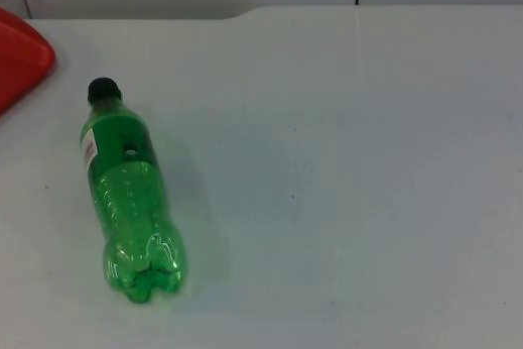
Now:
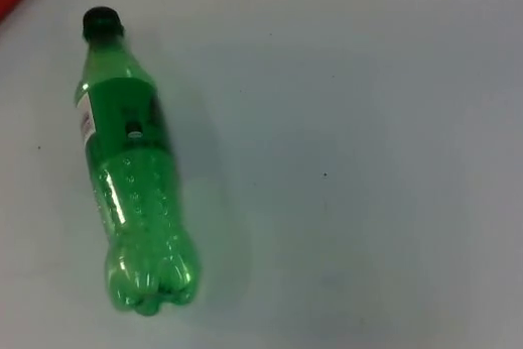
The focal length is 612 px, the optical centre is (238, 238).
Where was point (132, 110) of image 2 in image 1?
[129, 137]
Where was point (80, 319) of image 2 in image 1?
[78, 313]
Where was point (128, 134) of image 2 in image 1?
[125, 152]
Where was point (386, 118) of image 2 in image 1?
[342, 155]
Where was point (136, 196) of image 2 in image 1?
[132, 194]
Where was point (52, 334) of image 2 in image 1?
[52, 326]
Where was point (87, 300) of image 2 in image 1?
[84, 298]
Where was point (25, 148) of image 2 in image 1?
[34, 188]
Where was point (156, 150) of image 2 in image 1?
[149, 164]
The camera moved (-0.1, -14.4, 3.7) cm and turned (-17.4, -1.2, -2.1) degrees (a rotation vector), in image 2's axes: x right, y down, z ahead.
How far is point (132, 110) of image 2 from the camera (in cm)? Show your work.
In image 1: (129, 137)
Lens distortion: small
Corrected for the turn = (129, 137) rotated by (17.4, 1.2, 2.1) degrees = (139, -74)
Parallax in y = -74 - 110 = -184 px
Pixels from centre = -74 - 238 = -312 px
Depth = (focal length * move down - pixels from centre * move ahead) / parallax = (612 * (-14.4) - (-312) * 3.7) / (-184) = (-8812.8 - (-1154.4)) / (-184) = -7658.4 / (-184) = 41.6 cm
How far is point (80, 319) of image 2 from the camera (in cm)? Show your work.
In image 1: (78, 313)
Lens distortion: small
Corrected for the turn = (78, 313) rotated by (17.4, 1.2, 2.1) degrees = (91, 120)
Parallax in y = 120 - 319 = -199 px
Pixels from centre = 120 - 238 = -118 px
Depth = (focal length * move down - pixels from centre * move ahead) / parallax = (612 * (-14.4) - (-118) * 3.7) / (-199) = (-8812.8 - (-436.6)) / (-199) = -8376.2 / (-199) = 42.1 cm
